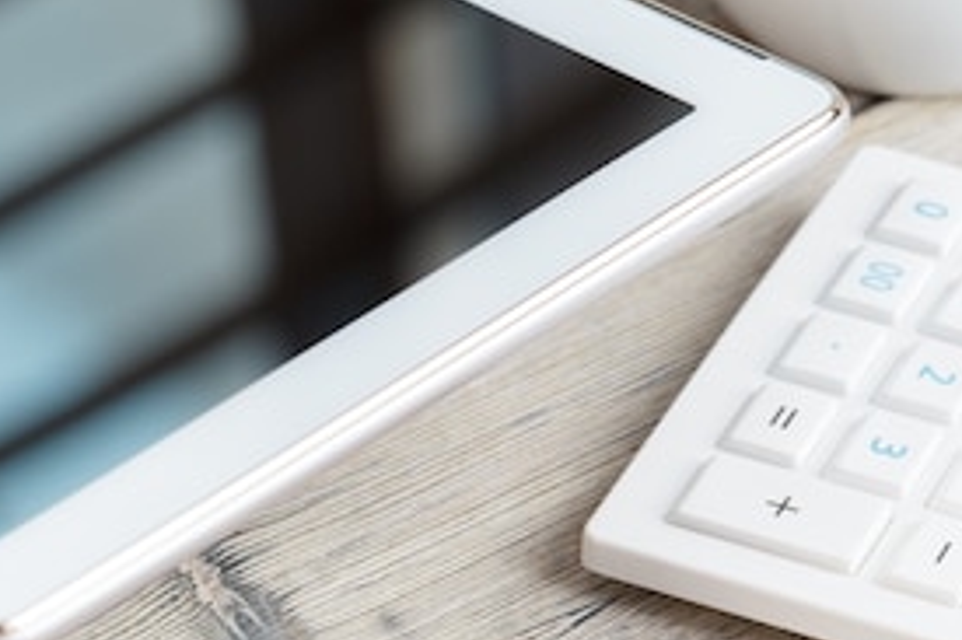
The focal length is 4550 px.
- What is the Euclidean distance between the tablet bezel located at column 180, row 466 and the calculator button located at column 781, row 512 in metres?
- Best guess: 0.094 m.
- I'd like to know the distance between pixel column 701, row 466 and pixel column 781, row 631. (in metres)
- Straight line: 0.026 m.
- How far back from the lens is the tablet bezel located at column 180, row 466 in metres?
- I'd estimate 0.583 m.
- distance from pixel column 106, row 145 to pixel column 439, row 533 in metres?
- I get 0.074 m.
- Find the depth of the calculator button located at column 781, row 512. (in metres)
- Approximately 0.622 m.
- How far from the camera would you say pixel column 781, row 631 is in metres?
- 0.625 m, roughly.
